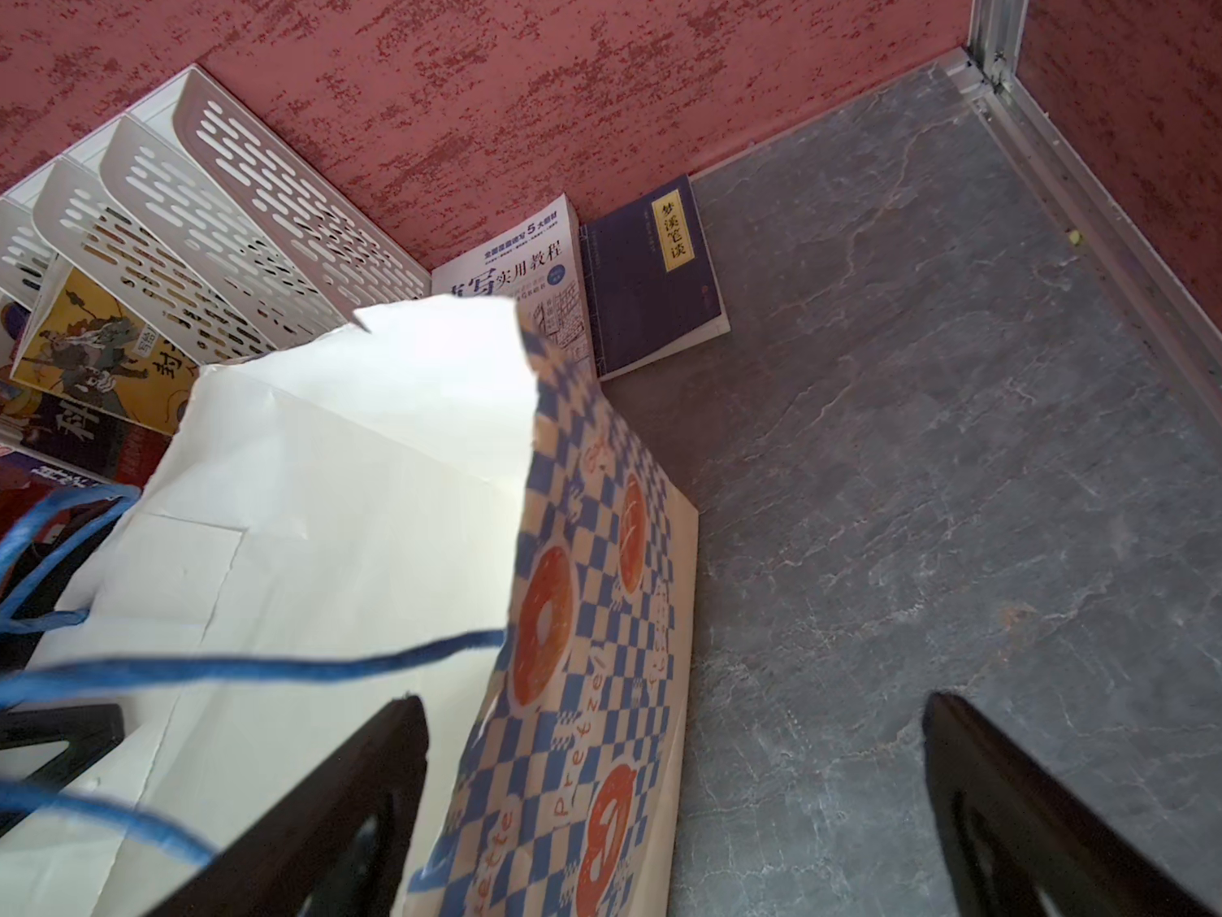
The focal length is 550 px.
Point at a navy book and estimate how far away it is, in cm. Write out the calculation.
Position in the image: (651, 284)
Opposite edges: (585, 293), (709, 260)
Size in the image = √((709 - 585)² + (293 - 260)²) = 128 px
True size ≈ 13.0 cm
Distance = focal length · true size / size in the image = 550 · 13.0 / 128 = 55.9 cm
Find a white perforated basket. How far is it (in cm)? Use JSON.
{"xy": [82, 220], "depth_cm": 46.7}
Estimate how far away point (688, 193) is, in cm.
55.0
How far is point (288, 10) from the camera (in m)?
0.420
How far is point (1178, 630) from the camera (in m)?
0.305
